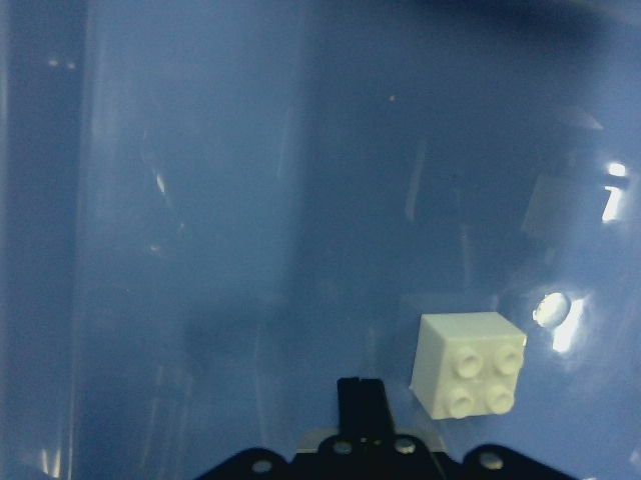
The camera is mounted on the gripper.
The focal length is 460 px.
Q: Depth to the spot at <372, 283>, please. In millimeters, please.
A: It's about 163 mm away.
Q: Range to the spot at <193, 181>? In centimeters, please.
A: Its depth is about 13.9 cm.
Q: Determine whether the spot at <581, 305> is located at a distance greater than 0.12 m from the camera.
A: yep
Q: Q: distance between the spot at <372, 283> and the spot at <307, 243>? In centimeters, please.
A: The distance is about 2.8 cm.
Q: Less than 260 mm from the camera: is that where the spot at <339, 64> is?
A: yep
